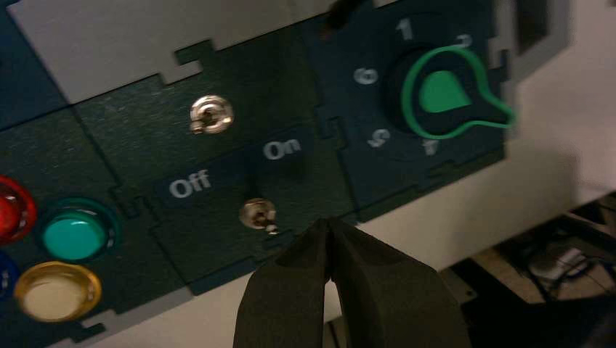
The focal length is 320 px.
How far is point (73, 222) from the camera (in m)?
0.133
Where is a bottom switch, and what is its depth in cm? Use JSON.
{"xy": [257, 214], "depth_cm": 15.9}
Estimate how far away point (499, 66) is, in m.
0.168
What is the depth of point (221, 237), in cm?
16.1
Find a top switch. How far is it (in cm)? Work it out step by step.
Pixel: (211, 114)
Endpoints: (189, 114), (233, 114)
Size in the image = 233 - 189 = 44 px
True size ~ 1.9 cm
Distance = focal length * true size / size in the image = 320 * 1.9 / 44 = 13.8 cm
